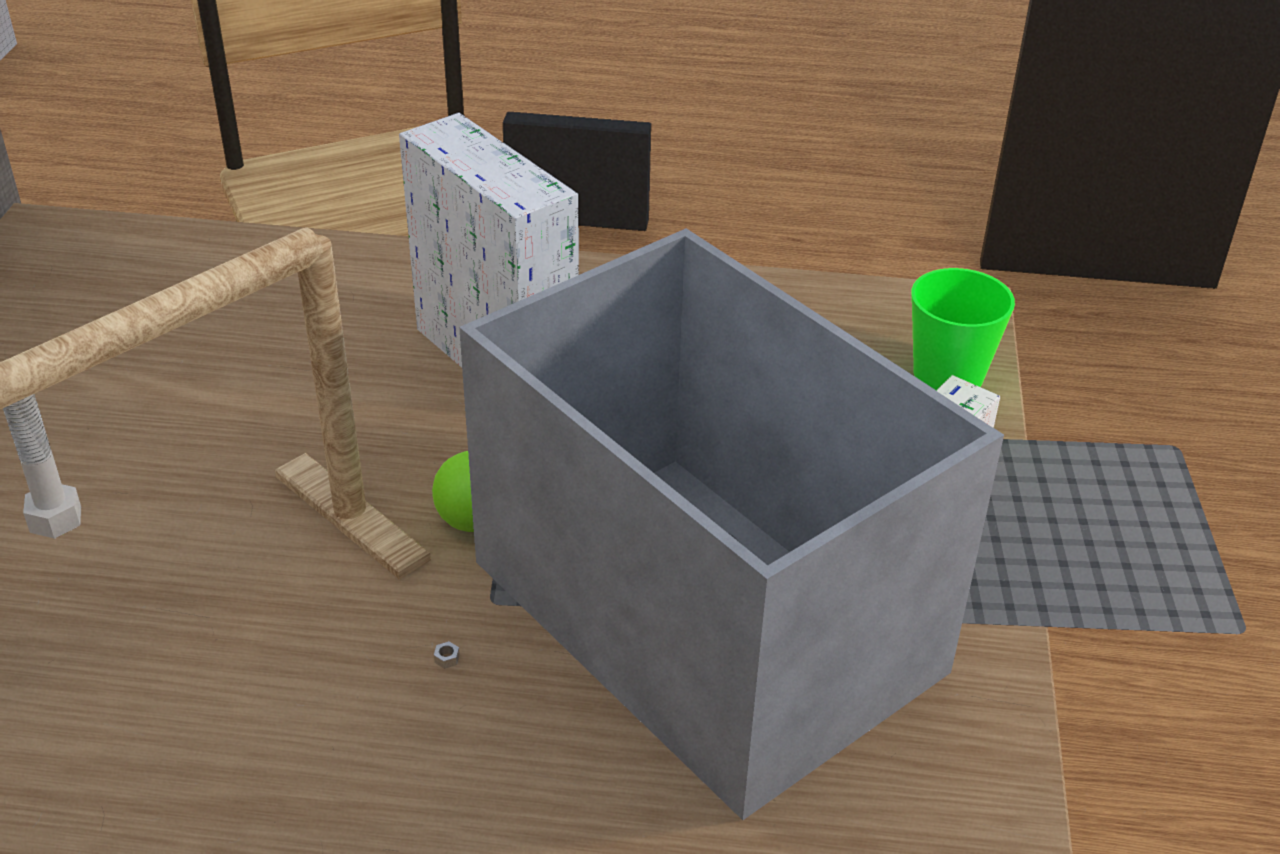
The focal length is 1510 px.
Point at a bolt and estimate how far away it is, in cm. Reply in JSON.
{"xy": [47, 493], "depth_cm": 96.1}
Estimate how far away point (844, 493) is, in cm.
107.5
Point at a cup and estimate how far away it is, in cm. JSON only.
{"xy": [956, 341], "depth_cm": 126.9}
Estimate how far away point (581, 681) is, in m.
1.062
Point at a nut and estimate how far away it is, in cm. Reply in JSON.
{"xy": [446, 650], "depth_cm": 107.8}
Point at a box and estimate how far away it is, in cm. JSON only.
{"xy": [480, 227], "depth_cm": 120.4}
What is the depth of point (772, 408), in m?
1.103
